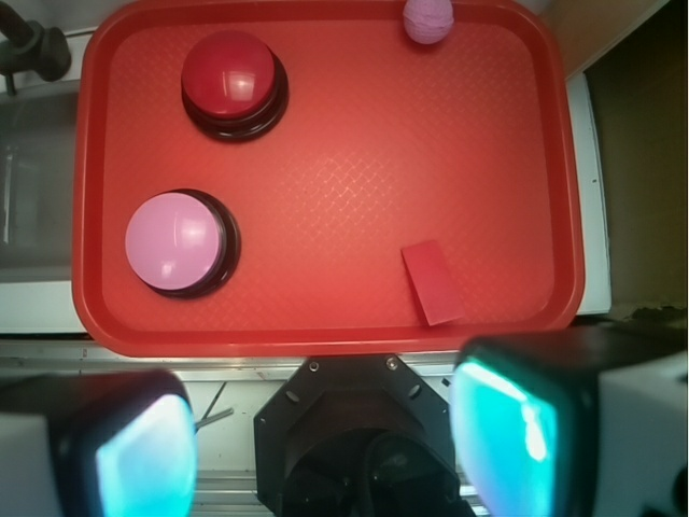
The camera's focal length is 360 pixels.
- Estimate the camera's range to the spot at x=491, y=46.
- 30.3 centimetres.
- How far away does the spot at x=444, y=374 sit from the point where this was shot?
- 28.6 centimetres.
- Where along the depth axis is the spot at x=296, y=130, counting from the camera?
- 29.1 centimetres.
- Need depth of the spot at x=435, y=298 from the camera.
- 26.9 centimetres.
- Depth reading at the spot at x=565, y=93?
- 28.8 centimetres.
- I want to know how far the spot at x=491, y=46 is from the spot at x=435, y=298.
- 23.2 centimetres.
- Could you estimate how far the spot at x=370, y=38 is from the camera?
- 29.8 centimetres.
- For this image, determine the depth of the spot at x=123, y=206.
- 28.2 centimetres.
